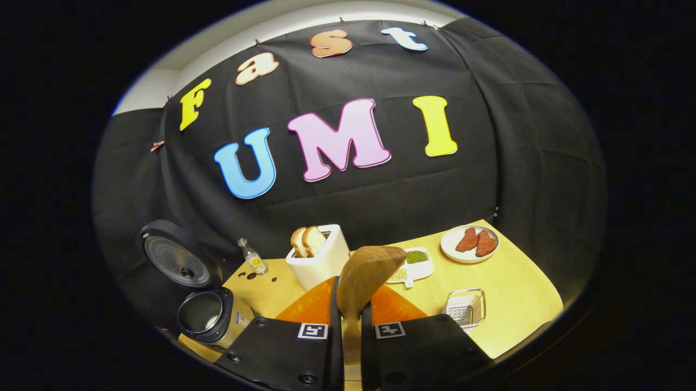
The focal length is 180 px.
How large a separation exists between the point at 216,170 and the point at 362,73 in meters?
0.82

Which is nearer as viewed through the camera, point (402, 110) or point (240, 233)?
point (402, 110)

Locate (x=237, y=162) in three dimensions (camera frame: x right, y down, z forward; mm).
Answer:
(-491, -182, 635)

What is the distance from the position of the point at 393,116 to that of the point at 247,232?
2.820 feet

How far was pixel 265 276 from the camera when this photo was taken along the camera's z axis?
1.930 feet

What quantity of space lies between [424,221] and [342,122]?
1.898 ft

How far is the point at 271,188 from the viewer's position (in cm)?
67.8

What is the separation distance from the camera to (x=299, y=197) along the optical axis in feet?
2.26

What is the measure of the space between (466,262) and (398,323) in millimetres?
450

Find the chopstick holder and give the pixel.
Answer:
[465, 308]

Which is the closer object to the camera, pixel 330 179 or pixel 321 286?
pixel 321 286

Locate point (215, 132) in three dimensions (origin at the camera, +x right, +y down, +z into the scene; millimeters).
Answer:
(-636, -358, 584)

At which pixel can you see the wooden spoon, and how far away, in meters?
(365, 277), 0.078 meters

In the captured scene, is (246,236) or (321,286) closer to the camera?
(321,286)

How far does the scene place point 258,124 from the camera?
60.5 cm

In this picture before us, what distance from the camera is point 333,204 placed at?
2.279 ft

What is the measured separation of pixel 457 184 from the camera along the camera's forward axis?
0.67m

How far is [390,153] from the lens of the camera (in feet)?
2.11

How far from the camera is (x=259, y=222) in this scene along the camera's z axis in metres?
0.71
